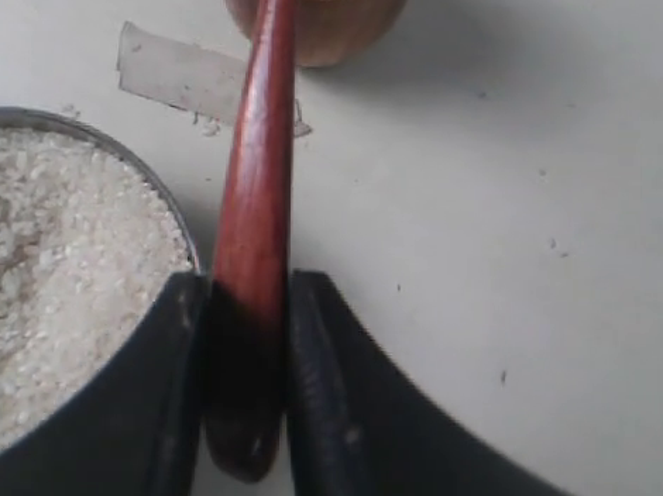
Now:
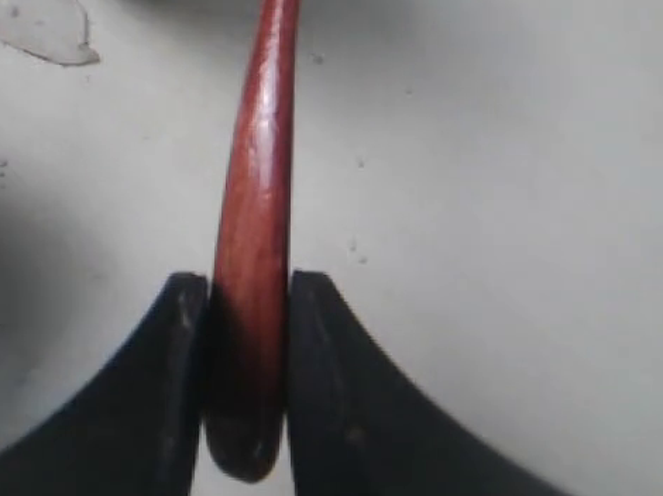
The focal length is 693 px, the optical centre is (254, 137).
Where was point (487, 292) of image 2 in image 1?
out of view
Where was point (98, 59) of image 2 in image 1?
[310, 130]
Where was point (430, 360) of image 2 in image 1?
[649, 337]
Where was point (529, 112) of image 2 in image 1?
out of view
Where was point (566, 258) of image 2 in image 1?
out of view
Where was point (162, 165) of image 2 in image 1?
[372, 199]
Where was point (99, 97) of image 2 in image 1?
[315, 157]
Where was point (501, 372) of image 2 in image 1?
out of view
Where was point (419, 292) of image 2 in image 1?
[623, 277]
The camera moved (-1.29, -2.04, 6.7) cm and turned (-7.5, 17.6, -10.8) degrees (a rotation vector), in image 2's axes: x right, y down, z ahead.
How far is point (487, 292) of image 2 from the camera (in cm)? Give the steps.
Same point in image 1: out of view, so can't triangulate
Depth ≈ 25.7 cm
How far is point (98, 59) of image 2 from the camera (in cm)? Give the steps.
Same point in image 1: (310, 130)
Lens distortion: small
Corrected for the turn = (310, 130) rotated by (7.5, -17.6, 10.8) degrees = (104, 28)
Disparity in y = 28 - 59 = -31 px
Pixels from centre = 28 - 137 = -109 px
Depth = (focal length * move down - pixels from centre * move ahead) / disparity = (693 * (-2.04) - (-109) * 6.7) / (-31) = (-1413.72 - (-730.3)) / (-31) = -683.42 / (-31) = 22.0 cm
